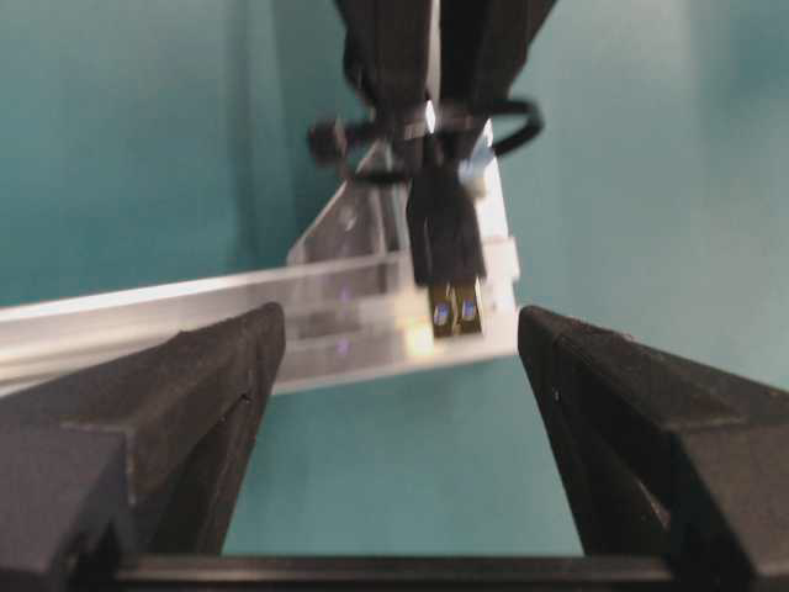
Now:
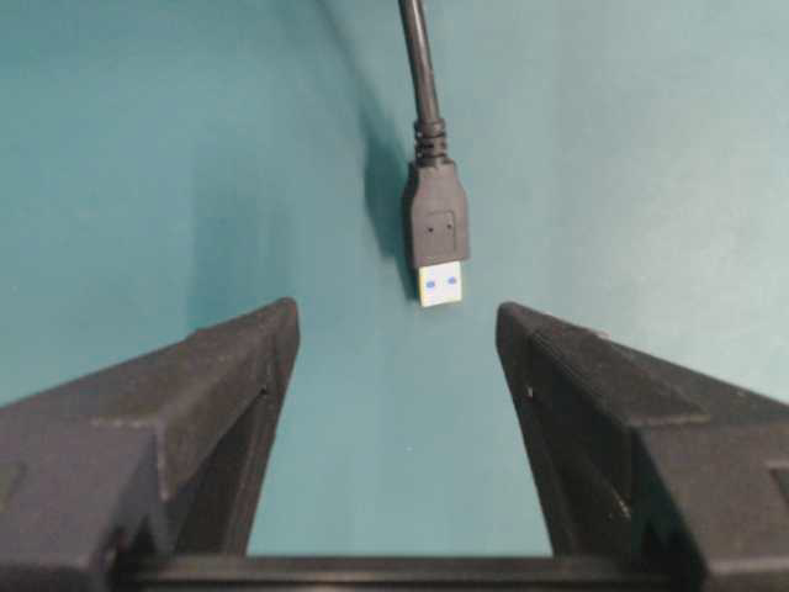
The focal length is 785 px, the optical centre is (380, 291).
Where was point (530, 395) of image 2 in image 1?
on the gripper
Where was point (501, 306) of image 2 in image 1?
moved
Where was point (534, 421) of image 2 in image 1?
on the gripper
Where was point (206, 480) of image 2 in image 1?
on the gripper
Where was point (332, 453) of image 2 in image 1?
out of view
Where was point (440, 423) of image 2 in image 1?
out of view
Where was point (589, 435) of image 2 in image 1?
on the gripper
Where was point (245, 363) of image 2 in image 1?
on the gripper
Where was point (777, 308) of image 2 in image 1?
out of view
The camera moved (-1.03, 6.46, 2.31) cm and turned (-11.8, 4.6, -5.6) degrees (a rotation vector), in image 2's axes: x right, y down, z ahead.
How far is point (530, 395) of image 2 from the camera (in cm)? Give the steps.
Match in image 1: it moves with the camera, so can't triangulate
Estimated depth ~ 14.6 cm
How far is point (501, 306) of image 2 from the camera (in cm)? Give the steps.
Match in image 1: it moved, so can't triangulate
Estimated depth ~ 16.5 cm
